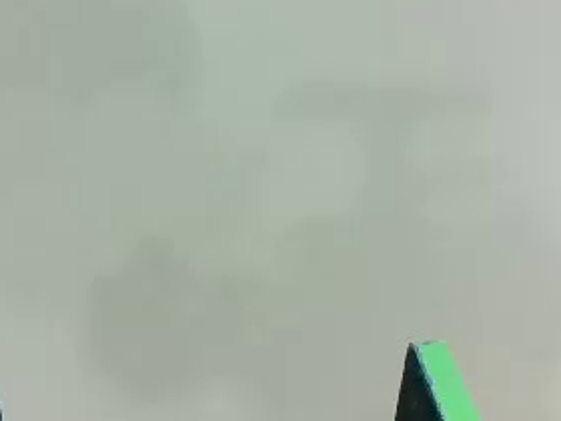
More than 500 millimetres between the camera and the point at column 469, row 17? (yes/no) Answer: No.
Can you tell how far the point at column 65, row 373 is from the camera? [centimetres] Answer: About 24.7 centimetres.
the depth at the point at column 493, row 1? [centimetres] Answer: About 31.0 centimetres.
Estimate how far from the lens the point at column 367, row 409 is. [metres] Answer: About 0.282 metres.
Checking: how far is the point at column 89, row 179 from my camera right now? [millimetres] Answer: About 253 millimetres.
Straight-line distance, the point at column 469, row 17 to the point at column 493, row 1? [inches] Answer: About 0.7 inches.
